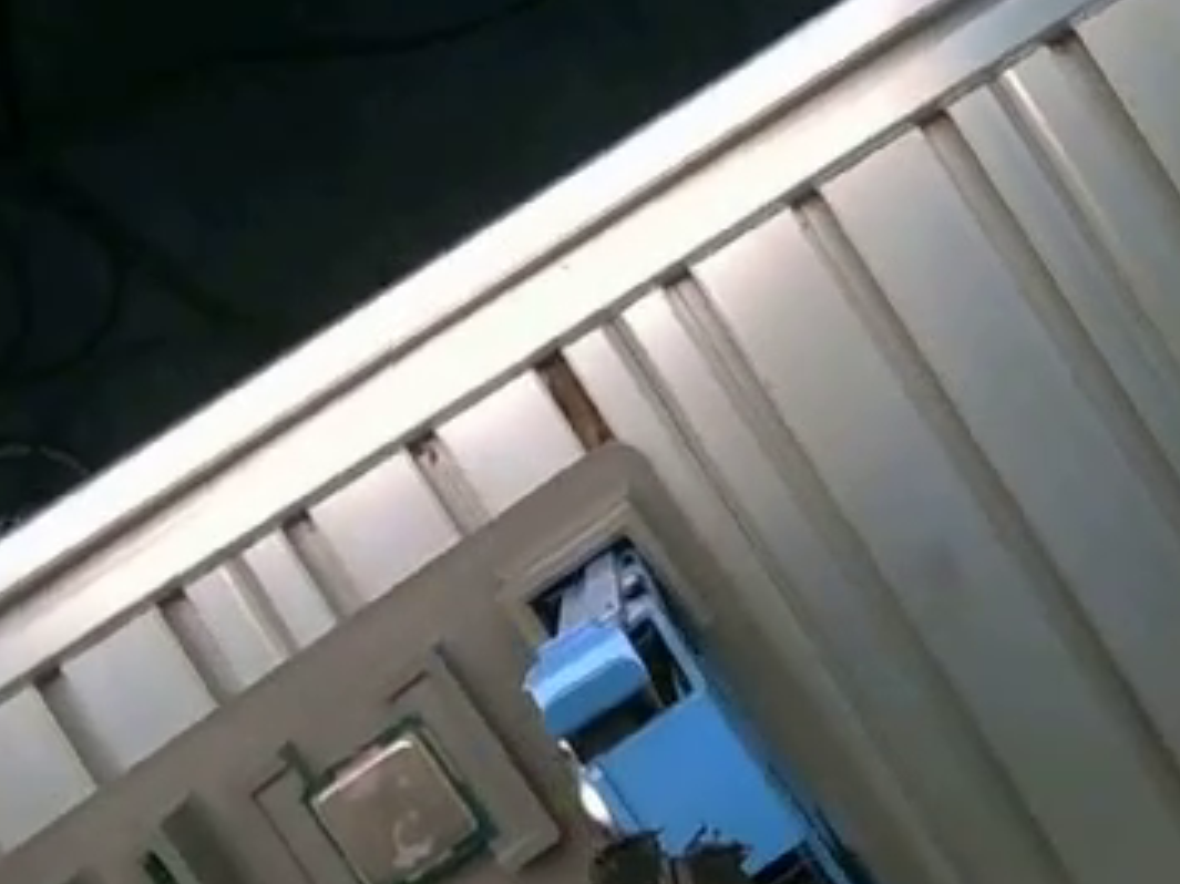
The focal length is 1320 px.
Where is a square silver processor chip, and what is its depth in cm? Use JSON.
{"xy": [393, 812], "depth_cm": 32.7}
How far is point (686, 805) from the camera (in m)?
0.187
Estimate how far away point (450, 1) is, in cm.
115.2
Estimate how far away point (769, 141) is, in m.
0.346
